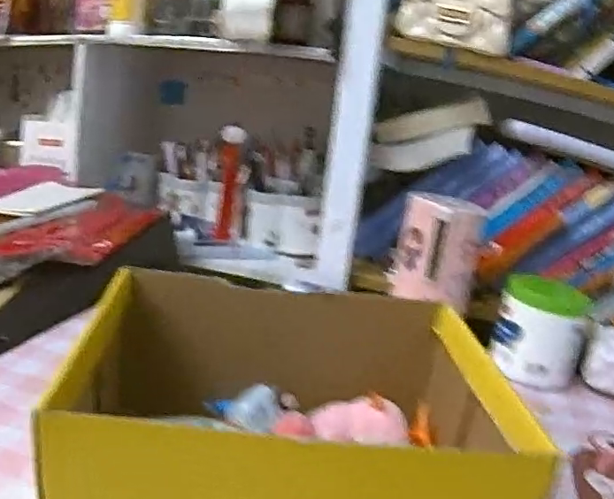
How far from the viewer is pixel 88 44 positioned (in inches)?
35.19

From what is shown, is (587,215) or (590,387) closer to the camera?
(590,387)

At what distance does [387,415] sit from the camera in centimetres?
43.2

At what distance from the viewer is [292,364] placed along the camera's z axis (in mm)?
479

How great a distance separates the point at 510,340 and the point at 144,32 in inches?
25.04

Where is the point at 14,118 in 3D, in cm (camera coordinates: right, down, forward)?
(-56.5, -28.4, 120.7)

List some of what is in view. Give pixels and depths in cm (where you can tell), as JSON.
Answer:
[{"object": "small blue toy", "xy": [250, 405]}, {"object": "pink plush toy", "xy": [356, 419], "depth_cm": 43.1}]

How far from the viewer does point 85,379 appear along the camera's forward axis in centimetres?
32.4

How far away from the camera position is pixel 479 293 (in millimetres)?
804

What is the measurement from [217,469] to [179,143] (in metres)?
0.805

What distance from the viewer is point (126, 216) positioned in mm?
807

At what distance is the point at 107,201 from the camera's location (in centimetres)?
84.4

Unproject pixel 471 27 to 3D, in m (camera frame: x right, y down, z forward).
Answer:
(0.181, -0.253, 0.695)

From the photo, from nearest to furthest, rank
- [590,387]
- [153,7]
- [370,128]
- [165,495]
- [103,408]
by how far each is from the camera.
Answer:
[165,495]
[103,408]
[590,387]
[370,128]
[153,7]

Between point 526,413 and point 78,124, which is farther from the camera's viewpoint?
point 78,124

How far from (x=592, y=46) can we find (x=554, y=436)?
0.472m

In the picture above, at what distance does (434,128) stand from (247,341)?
0.419 m

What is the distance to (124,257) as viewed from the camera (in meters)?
0.750
